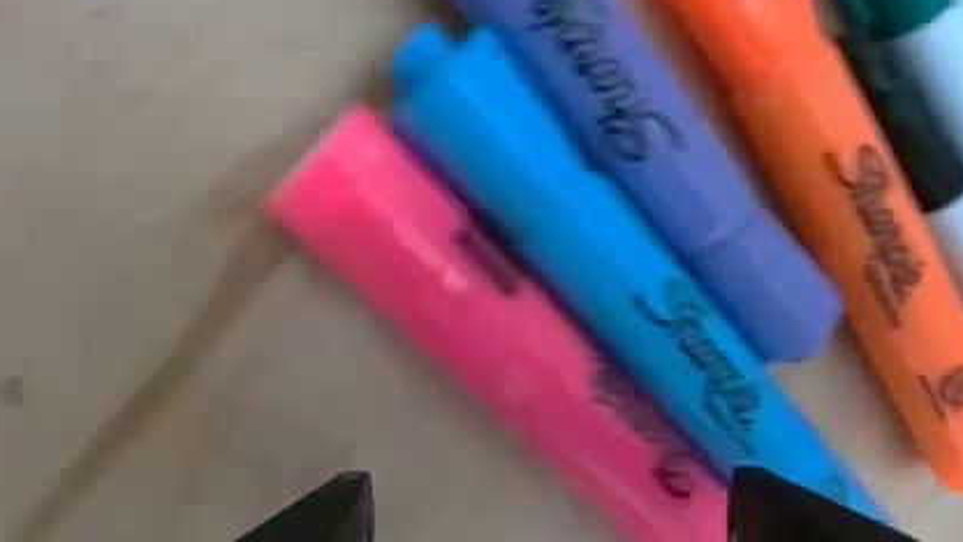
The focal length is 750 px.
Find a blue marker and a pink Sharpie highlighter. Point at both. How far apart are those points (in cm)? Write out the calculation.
Blue marker: pixel (475, 119), depth: about 9.5 cm
Pink Sharpie highlighter: pixel (362, 204), depth: about 9.4 cm
Offset in the image plane: about 1.8 cm
Depth offset = 9.5 - 9.4 = 0.1 cm
Straight-line distance = sqrt(offset in the image plane^2 + depth offset^2) = sqrt(1.8^2 + 0.1^2) = 1.8 cm
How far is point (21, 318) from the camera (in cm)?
9.2
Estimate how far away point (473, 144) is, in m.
0.096
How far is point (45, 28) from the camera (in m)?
0.089
